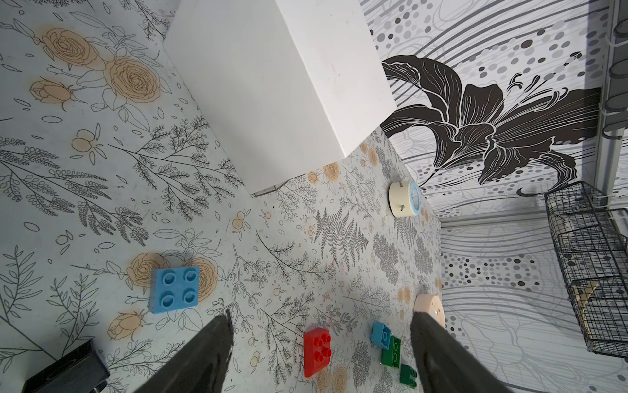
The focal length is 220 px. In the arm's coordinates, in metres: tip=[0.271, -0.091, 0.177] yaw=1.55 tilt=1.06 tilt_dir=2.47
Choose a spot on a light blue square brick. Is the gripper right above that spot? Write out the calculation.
Light blue square brick: at (175, 289)
Going straight down, the gripper lands at: (192, 297)
Gap right in the image ≈ -0.014 m
Gap up in the image ≈ 0.007 m
Image right, in the arm's axes = (cos(yaw), sin(yaw)) = (cos(1.55), sin(1.55)) = (0.021, 1.000)
Image up, in the arm's axes = (-sin(yaw), cos(yaw)) = (-1.000, 0.021)
Move = gap right * image right + gap up * image up = -0.014 * (0.021, 1.000) + 0.007 * (-1.000, 0.021) = (-0.007, -0.014) m
Goal = tip + move = (0.271, -0.091) + (-0.007, -0.014) = (0.264, -0.105) m
Distance to move = sqrt((-0.007)^2 + (-0.014)^2) = 0.016 m
Lined up (within 0.02 m)? 0.016 < 0.02, so yes
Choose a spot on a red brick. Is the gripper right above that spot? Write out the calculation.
Red brick: at (317, 350)
Going straight down, the gripper lands at: (192, 297)
Gap right in the image ≈ 0.164 m
Gap up in the image ≈ -0.072 m
Image right, in the arm's axes = (cos(yaw), sin(yaw)) = (cos(1.55), sin(1.55)) = (0.021, 1.000)
Image up, in the arm's axes = (-sin(yaw), cos(yaw)) = (-1.000, 0.021)
Move = gap right * image right + gap up * image up = 0.164 * (0.021, 1.000) + (-0.072) * (-1.000, 0.021) = (0.075, 0.162) m
Goal = tip + move = (0.271, -0.091) + (0.075, 0.162) = (0.346, 0.071) m
Distance to move = sqrt(0.075^2 + 0.162^2) = 0.179 m
Lined up (within 0.02 m)? 0.179 >= 0.02, so no
